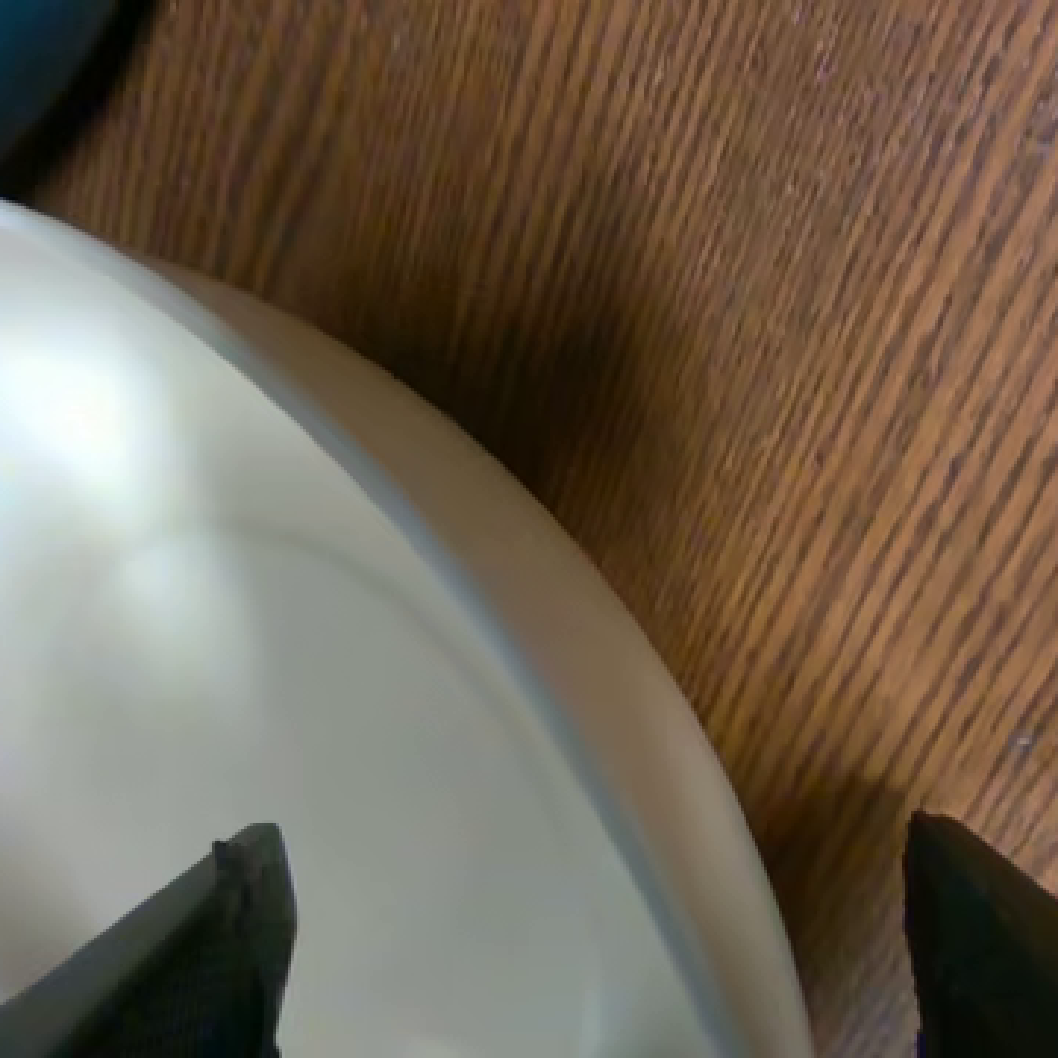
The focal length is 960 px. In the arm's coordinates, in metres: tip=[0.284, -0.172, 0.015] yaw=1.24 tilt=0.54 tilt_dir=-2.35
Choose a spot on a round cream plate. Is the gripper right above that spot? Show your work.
Round cream plate: at (89, 677)
Going straight down, the gripper lands at: (678, 769)
Error right in the image ≈ -0.104 m
Error up in the image ≈ -0.005 m, after correcting for the viewing angle (in raw pixels, the point is above the landing spot)
Image right, in the arm's axes = (cos(yaw), sin(yaw)) = (cos(1.24), sin(1.24)) = (0.325, 0.946)
Image up, in the arm's axes = (-sin(yaw), cos(yaw)) = (-0.946, 0.325)
Move = error right × image right + error up × image up = -0.104 × (0.325, 0.946) + (-0.005) × (-0.946, 0.325) = (-0.029, -0.100) m
Goal = tip + move = (0.284, -0.172) + (-0.029, -0.100) = (0.255, -0.272) m
Length of the move = √((-0.029)² + (-0.100)²) = 0.104 m
Lined up (within 0.02 m)? 0.104 ≥ 0.02, so no
